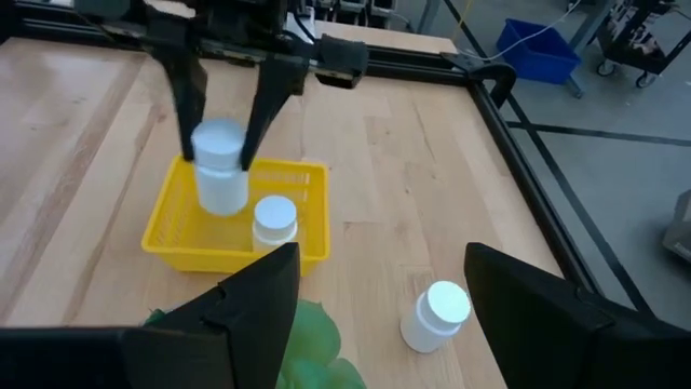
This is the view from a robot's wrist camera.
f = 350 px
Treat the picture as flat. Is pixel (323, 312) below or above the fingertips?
below

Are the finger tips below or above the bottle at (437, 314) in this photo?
above

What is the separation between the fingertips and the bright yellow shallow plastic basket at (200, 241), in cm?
29.0 cm

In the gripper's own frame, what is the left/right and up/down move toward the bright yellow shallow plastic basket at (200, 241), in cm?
left 15.8 cm; down 10.9 cm

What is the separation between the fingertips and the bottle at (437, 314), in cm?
18.8 cm

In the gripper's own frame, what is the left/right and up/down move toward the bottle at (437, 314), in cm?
right 6.0 cm; down 12.6 cm

